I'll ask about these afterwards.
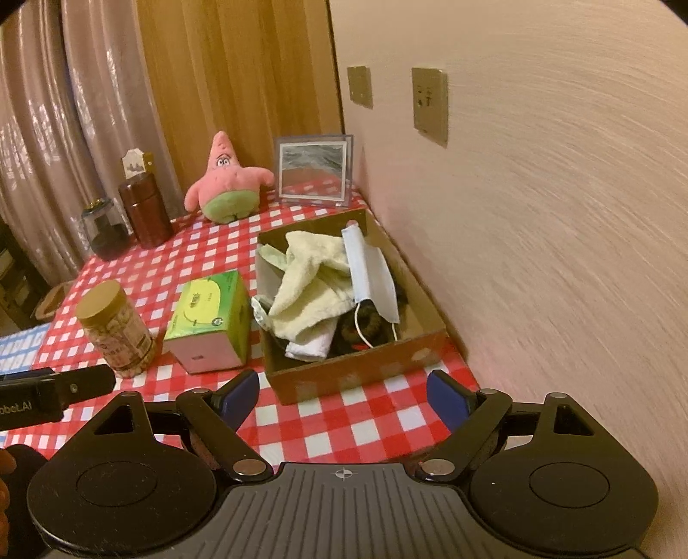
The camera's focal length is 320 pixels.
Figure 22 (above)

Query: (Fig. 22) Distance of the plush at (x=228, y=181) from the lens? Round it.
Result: 27 in
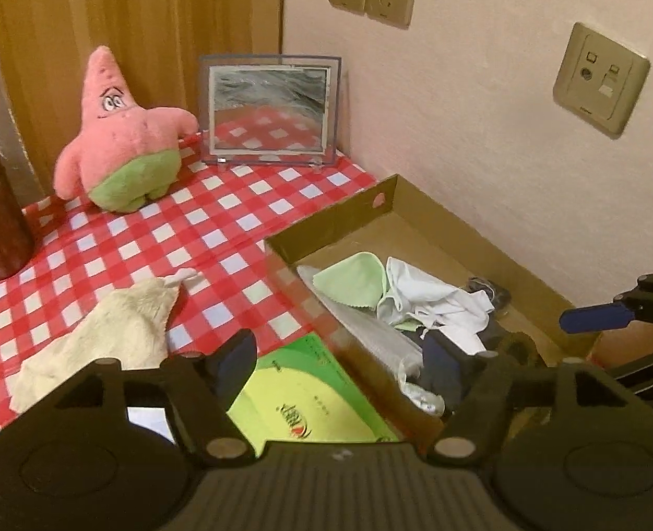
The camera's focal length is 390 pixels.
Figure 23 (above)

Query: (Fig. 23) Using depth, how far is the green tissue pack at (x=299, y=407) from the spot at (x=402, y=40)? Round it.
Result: 17 in
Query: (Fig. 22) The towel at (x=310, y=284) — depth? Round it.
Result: 17 in
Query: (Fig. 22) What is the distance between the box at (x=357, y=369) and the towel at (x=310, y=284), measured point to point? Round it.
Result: 5 in
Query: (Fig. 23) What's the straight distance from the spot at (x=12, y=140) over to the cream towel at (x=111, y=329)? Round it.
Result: 15 in
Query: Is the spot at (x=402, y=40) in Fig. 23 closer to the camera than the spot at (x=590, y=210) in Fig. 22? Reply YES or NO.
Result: NO
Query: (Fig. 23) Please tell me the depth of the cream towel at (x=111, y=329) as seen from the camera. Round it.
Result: 14 in
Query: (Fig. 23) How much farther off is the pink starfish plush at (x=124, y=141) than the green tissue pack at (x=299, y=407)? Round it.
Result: 7 in
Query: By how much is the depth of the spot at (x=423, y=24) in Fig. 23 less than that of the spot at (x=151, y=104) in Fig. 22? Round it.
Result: 33 in
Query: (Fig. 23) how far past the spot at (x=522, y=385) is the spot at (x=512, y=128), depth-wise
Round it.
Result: 11 in
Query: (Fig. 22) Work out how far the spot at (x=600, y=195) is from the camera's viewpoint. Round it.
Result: 5 in
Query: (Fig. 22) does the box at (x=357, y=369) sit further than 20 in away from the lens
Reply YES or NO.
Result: NO
